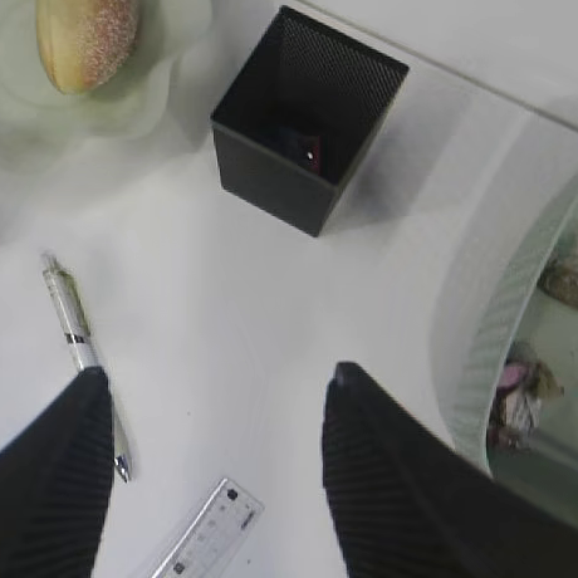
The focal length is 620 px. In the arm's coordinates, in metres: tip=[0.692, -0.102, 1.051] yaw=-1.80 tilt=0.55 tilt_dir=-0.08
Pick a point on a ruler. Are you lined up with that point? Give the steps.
Ruler: pixel (201, 553)
Spot straight below the gripper: (244, 343)
Offset right in the image ≈ -0.027 m
Offset up in the image ≈ -0.118 m
Image right, in the arm's axes = (cos(yaw), sin(yaw)) = (cos(-1.80), sin(-1.80)) = (-0.227, -0.974)
Image up, in the arm's axes = (-sin(yaw), cos(yaw)) = (0.974, -0.227)
Move = offset right * image right + offset up * image up = -0.027 * (-0.227, -0.974) + (-0.118) * (0.974, -0.227) = (-0.109, 0.053) m
New position = tip + move = (0.692, -0.102) + (-0.109, 0.053) = (0.583, -0.049) m
Length of the move = sqrt((-0.109)^2 + 0.053^2) = 0.121 m
Lined up (within 0.02 m)? 0.121 >= 0.02, so no
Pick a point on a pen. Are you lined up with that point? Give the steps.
Pen: pixel (59, 282)
Spot straight below the gripper: (244, 343)
Offset right in the image ≈ -0.117 m
Offset up in the image ≈ 0.039 m
Image right, in the arm's axes = (cos(yaw), sin(yaw)) = (cos(-1.80), sin(-1.80)) = (-0.227, -0.974)
Image up, in the arm's axes = (-sin(yaw), cos(yaw)) = (0.974, -0.227)
Move = offset right * image right + offset up * image up = -0.117 * (-0.227, -0.974) + 0.039 * (0.974, -0.227) = (0.065, 0.105) m
New position = tip + move = (0.692, -0.102) + (0.065, 0.105) = (0.757, 0.003) m
Length of the move = sqrt(0.065^2 + 0.105^2) = 0.123 m
Lined up (within 0.02 m)? 0.123 >= 0.02, so no
